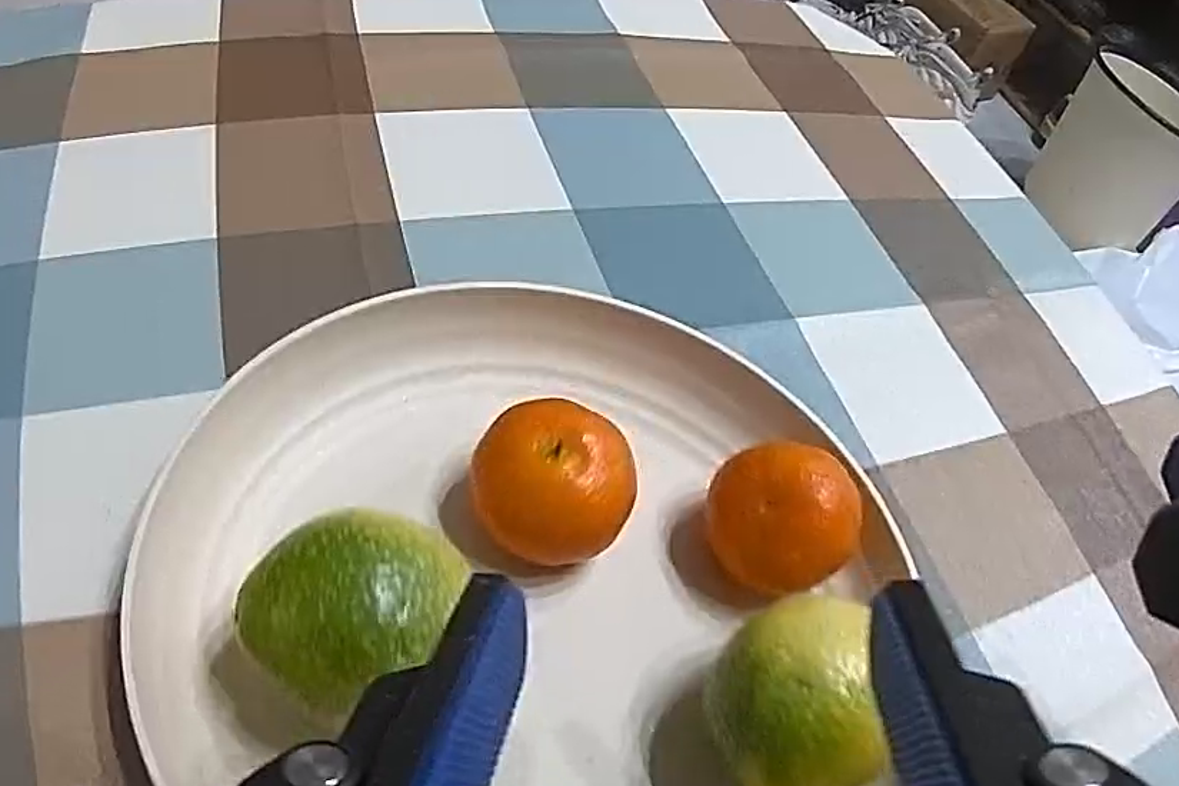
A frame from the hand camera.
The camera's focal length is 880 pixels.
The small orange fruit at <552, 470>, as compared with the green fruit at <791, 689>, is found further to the left in the image.
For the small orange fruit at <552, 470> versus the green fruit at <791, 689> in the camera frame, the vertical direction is up.
